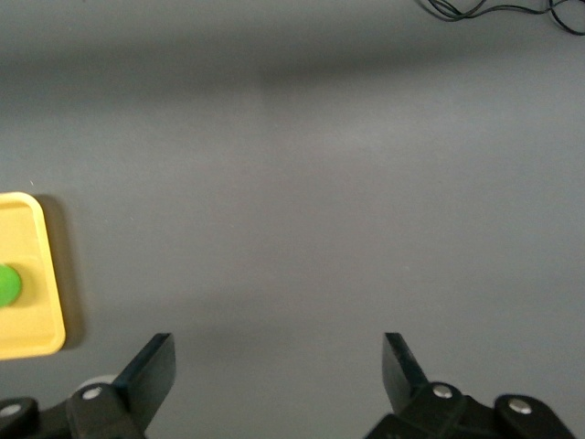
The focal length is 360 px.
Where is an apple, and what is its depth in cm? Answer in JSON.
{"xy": [8, 284], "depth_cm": 55.3}
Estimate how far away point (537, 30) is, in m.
0.535
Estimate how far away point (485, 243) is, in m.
0.570
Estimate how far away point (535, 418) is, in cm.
9.0
